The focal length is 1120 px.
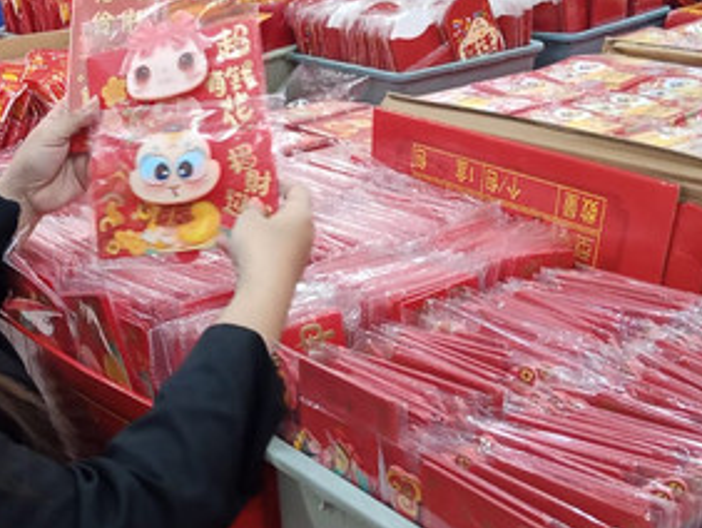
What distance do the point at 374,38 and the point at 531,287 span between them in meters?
1.18

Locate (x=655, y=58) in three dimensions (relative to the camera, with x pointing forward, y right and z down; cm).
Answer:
(208, 54, -37)

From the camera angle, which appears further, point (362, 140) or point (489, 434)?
point (362, 140)

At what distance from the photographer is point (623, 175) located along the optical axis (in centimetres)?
143

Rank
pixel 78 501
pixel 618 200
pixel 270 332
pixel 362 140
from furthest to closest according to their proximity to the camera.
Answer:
1. pixel 362 140
2. pixel 618 200
3. pixel 270 332
4. pixel 78 501

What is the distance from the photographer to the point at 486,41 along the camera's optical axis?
2.44 metres

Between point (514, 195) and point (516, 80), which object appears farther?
point (516, 80)

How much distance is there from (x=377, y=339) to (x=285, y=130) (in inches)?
31.0

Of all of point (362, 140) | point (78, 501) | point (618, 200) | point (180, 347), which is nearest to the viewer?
point (78, 501)

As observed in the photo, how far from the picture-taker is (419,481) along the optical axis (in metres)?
0.96

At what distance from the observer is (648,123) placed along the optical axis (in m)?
1.58

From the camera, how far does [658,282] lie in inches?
56.6

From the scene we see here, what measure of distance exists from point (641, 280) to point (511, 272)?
0.19m

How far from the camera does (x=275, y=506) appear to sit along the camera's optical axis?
3.76 ft

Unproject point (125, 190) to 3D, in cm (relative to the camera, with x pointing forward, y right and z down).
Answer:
(126, -26, -8)

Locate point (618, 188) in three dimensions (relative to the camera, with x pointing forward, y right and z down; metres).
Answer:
(1.43, 0.33, -0.09)

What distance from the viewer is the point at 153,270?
1.32 meters

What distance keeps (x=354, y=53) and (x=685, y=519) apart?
5.48 feet

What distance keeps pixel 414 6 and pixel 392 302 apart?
1.30 meters

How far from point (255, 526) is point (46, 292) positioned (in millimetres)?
406

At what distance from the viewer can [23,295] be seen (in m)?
1.40

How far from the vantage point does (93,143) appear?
131cm

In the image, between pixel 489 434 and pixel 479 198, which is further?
pixel 479 198
